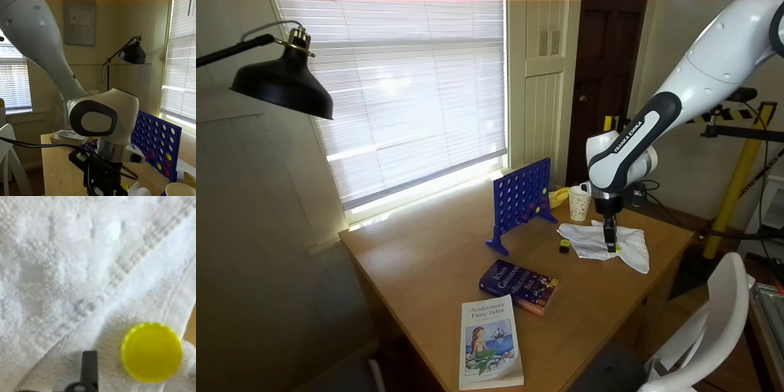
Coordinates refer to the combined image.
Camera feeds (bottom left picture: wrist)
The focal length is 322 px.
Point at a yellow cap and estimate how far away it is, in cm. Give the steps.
Location: (151, 352)
Edges: (120, 352), (182, 352)
Span in the image = 182 - 120 = 62 px
Actual span: about 3.1 cm
Depth = focal length * actual span / span in the image = 322 * 3.1 / 62 = 16.1 cm
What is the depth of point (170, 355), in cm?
16.2
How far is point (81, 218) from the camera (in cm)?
13.0
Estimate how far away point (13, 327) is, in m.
0.14
